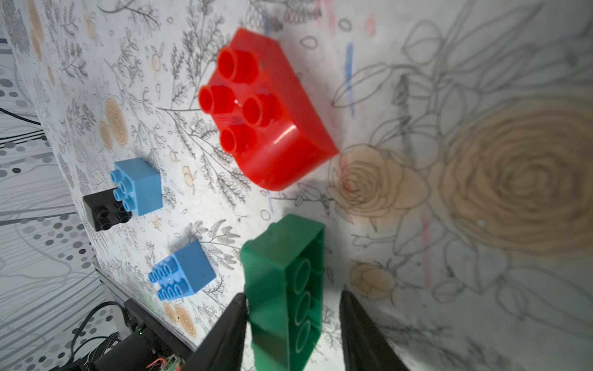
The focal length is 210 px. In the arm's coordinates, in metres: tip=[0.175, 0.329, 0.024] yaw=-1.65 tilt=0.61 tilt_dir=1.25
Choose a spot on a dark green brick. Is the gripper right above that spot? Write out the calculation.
Dark green brick: pixel (285, 282)
Where the gripper would land: (294, 304)
Error right in the picture ≈ 0.005 m (as if seen from straight overhead; perspective puts the point's pixel left of the landing spot)
Error up in the picture ≈ 0.024 m
Picture right, in the arm's axes = (cos(yaw), sin(yaw)) = (cos(-1.65), sin(-1.65)) = (-0.079, -0.997)
Picture up, in the arm's axes = (-sin(yaw), cos(yaw)) = (0.997, -0.079)
Move = error right * picture right + error up * picture up = 0.005 * (-0.079, -0.997) + 0.024 * (0.997, -0.079) = (0.024, -0.007) m
Target = tip + move = (0.175, 0.329) + (0.024, -0.007) = (0.199, 0.322) m
Length of the move = sqrt(0.024^2 + (-0.007)^2) = 0.025 m
Lined up (within 0.02 m)? 0.025 >= 0.02, so no
